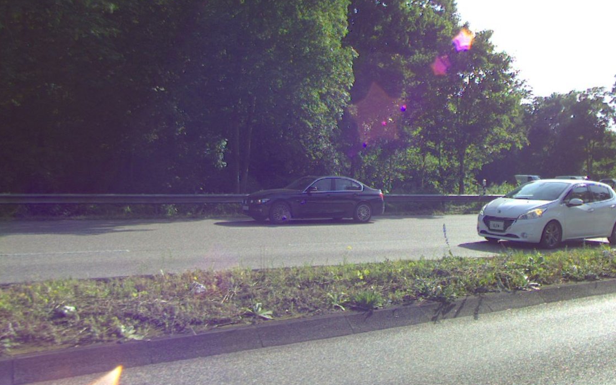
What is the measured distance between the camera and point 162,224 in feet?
45.5

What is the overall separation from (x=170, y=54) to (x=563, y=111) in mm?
72990

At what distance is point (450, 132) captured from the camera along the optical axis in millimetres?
27423

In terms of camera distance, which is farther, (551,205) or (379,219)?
(379,219)

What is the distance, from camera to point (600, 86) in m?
72.5

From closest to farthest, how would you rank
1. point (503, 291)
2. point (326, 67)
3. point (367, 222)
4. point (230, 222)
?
point (503, 291)
point (230, 222)
point (367, 222)
point (326, 67)

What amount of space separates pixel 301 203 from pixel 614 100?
73.7m

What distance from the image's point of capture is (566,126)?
73.9 meters

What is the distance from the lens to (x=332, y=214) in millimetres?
18470

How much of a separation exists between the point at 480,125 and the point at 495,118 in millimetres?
789

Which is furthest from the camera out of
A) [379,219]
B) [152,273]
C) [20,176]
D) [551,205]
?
[20,176]

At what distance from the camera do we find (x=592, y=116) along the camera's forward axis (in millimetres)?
71784

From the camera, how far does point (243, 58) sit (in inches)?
797

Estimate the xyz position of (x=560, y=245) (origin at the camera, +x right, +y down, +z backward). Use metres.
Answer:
(4.36, 0.88, -9.35)

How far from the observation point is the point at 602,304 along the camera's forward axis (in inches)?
267

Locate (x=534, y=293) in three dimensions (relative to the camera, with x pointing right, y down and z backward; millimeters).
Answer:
(2931, 1251, -7024)

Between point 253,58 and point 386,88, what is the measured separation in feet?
53.6

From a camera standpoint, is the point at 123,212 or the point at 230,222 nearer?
the point at 230,222

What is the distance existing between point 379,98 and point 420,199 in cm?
1395

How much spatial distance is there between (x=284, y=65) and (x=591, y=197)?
11.1 metres

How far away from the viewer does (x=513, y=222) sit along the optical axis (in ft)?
39.5

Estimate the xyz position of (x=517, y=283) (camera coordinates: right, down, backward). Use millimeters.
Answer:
(2769, 1156, -7171)

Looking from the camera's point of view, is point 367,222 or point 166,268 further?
point 367,222
